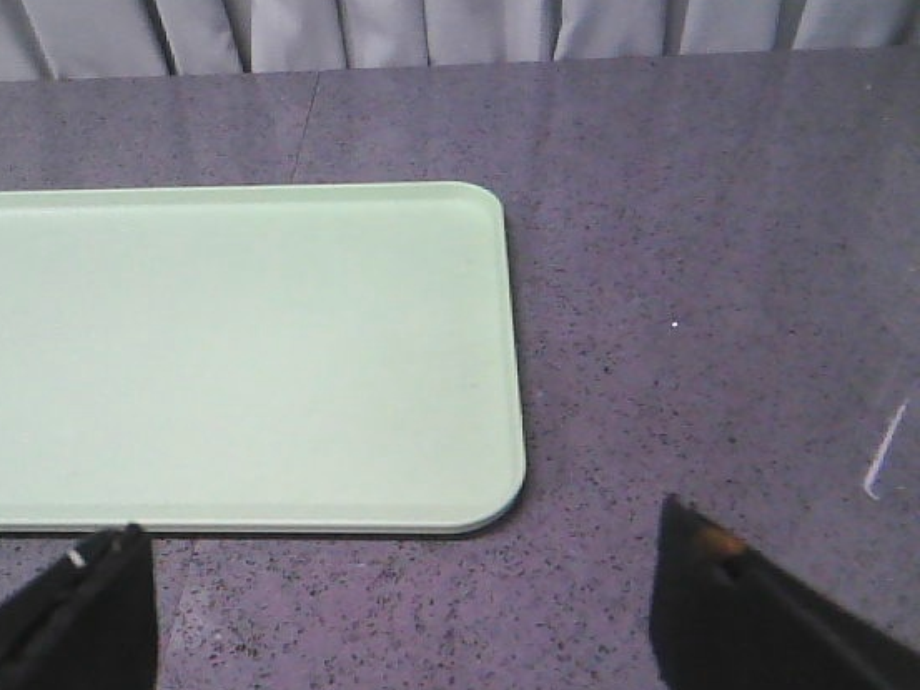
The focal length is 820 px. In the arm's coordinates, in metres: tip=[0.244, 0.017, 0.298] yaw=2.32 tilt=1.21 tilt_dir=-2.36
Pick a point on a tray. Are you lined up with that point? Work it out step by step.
Tray: at (245, 359)
Spot straight below the gripper: below the image
Gap right in the image: about -0.093 m
Gap up in the image: about 0.254 m
Image right, in the arm's axes = (cos(yaw), sin(yaw)) = (cos(2.32), sin(2.32)) = (-0.681, 0.732)
Image up, in the arm's axes = (-sin(yaw), cos(yaw)) = (-0.732, -0.681)
Move = gap right * image right + gap up * image up = -0.093 * (-0.681, 0.732) + 0.254 * (-0.732, -0.681) = (-0.123, -0.241) m
Goal = tip + move = (0.244, 0.017) + (-0.123, -0.241) = (0.121, -0.224) m
Distance to move = sqrt((-0.123)^2 + (-0.241)^2) = 0.271 m
Lined up (within 0.02 m)? 0.271 >= 0.02, so no
